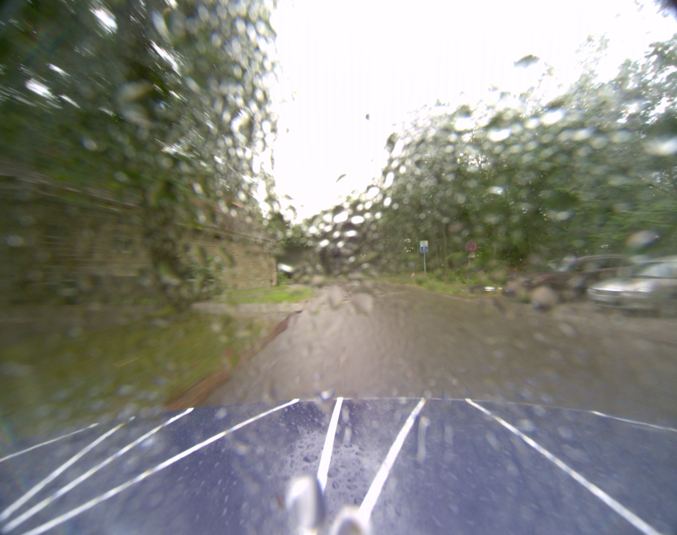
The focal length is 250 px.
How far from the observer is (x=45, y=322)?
23.7 ft

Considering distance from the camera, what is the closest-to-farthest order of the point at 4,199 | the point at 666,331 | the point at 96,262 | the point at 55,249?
the point at 666,331 < the point at 4,199 < the point at 55,249 < the point at 96,262

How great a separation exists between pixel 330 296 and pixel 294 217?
161 ft

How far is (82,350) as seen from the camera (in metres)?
4.50

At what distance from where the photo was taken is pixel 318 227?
1642 inches

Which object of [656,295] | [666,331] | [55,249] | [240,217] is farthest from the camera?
[240,217]

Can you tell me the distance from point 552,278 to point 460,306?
3304mm

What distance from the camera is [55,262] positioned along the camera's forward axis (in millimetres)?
9378

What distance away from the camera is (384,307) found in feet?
35.6

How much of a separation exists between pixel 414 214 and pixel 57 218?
24.8 meters

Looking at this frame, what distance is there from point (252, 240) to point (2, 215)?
15148 millimetres

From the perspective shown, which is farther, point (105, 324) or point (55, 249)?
point (55, 249)

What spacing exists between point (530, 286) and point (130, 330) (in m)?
12.6

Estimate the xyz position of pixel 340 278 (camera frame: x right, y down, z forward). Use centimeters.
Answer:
(21, 174, 3970)

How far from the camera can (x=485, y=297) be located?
1290 centimetres

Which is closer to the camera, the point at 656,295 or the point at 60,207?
the point at 656,295

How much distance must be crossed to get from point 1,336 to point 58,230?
5697 mm

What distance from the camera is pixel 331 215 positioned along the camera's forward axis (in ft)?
140

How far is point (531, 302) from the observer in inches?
364

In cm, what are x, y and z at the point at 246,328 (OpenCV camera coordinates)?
(-272, 179, 733)

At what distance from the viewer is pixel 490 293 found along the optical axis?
564 inches

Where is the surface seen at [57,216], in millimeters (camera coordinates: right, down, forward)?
(-10577, -1899, 9526)

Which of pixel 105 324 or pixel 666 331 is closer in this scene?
pixel 666 331
